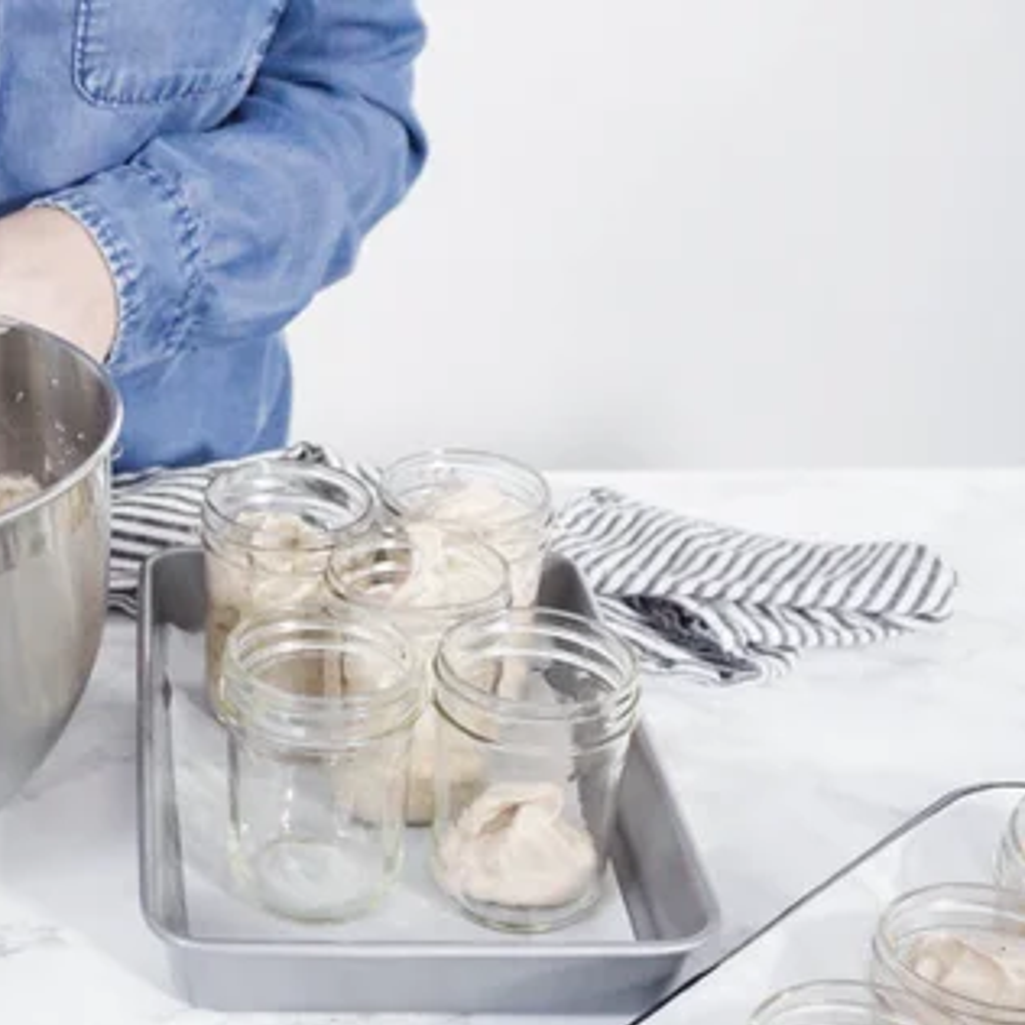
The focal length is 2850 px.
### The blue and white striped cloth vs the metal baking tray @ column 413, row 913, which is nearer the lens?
The metal baking tray.

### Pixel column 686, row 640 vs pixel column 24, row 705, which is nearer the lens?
Pixel column 24, row 705.

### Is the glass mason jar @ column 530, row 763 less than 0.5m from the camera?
Nope.

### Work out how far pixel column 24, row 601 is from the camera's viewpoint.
0.967m.

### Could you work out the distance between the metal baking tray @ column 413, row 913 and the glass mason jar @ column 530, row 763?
0.067m.

